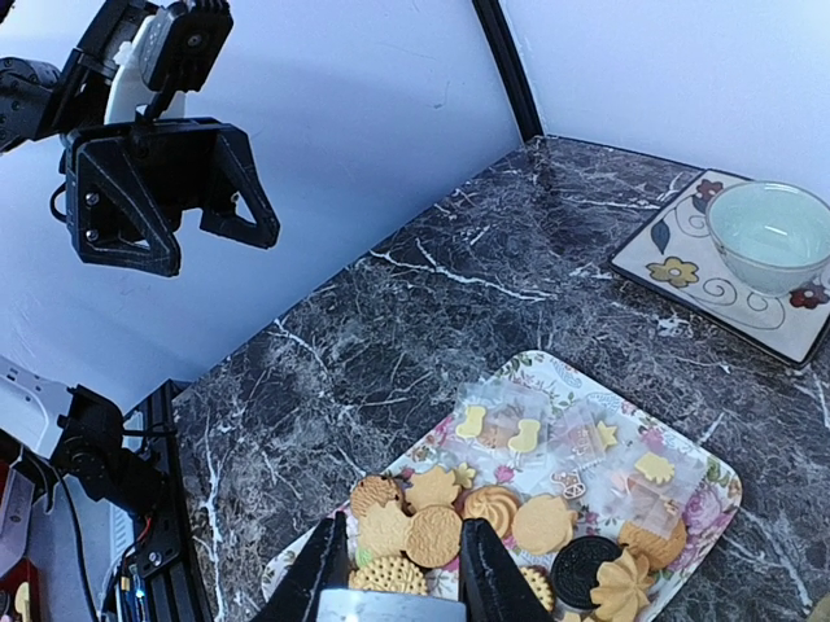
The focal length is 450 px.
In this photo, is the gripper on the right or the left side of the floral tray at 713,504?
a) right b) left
b
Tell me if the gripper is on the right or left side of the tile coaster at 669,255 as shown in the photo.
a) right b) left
b
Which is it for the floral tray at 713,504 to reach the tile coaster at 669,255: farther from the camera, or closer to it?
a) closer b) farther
b
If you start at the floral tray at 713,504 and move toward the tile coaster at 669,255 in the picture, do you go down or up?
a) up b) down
a
